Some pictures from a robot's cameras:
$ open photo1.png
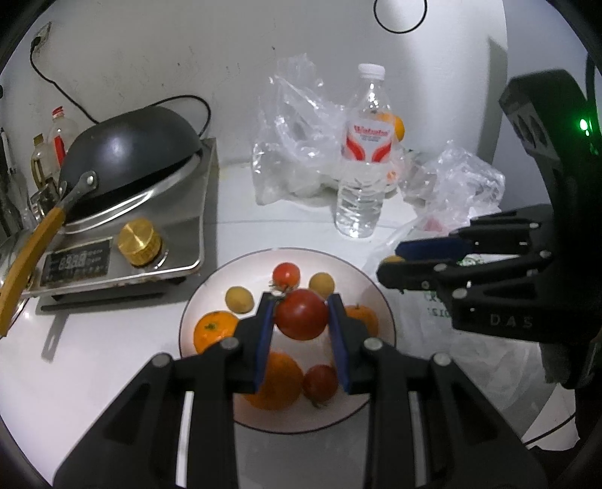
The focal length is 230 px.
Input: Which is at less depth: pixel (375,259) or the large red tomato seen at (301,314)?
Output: large red tomato seen at (301,314)
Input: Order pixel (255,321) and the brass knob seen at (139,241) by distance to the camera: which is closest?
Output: pixel (255,321)
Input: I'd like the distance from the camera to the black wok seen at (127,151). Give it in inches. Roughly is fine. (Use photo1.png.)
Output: 9
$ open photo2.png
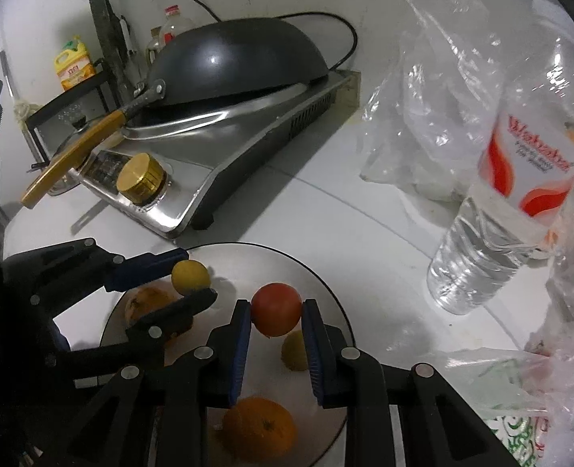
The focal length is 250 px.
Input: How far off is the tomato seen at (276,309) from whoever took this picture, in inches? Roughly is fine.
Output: 5
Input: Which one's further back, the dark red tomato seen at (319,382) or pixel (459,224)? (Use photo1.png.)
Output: pixel (459,224)
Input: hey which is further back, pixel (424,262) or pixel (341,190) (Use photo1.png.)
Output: pixel (341,190)
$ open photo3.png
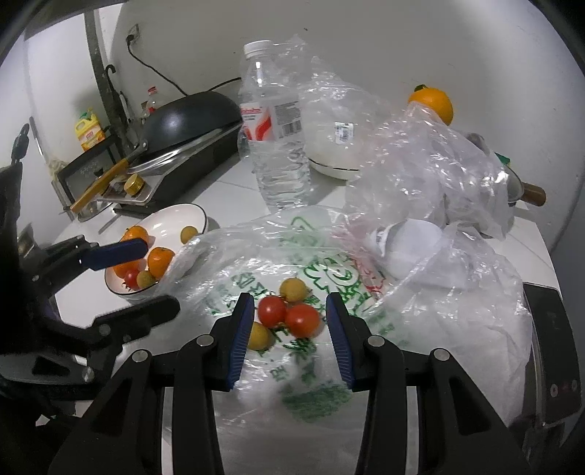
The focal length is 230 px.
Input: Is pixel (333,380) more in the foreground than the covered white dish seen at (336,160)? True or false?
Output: true
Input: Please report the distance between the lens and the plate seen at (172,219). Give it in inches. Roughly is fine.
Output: 13
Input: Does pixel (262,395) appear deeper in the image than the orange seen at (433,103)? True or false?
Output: false
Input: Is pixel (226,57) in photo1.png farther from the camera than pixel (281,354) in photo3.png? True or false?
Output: true
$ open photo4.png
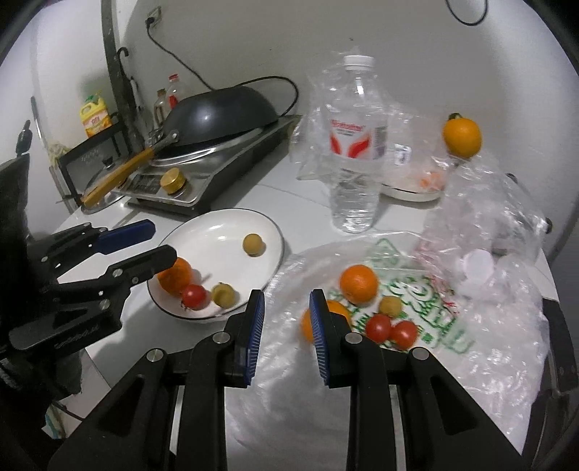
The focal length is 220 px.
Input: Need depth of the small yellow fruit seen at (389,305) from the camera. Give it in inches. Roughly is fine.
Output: 7
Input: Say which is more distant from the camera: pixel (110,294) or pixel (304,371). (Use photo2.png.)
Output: pixel (110,294)
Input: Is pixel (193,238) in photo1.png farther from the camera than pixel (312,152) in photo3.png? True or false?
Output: false
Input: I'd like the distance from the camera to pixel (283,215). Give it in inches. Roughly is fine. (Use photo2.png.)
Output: 10
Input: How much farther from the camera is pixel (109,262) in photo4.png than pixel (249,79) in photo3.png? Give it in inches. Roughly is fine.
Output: 4
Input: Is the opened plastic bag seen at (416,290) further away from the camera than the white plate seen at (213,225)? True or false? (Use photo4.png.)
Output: false
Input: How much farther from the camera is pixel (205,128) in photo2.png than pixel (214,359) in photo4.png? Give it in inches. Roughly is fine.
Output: 6
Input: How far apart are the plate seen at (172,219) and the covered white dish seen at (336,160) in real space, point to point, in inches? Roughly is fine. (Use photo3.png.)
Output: 11
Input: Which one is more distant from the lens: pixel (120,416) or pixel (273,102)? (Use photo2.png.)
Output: pixel (273,102)
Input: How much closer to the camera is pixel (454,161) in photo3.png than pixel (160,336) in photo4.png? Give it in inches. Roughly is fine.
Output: 3
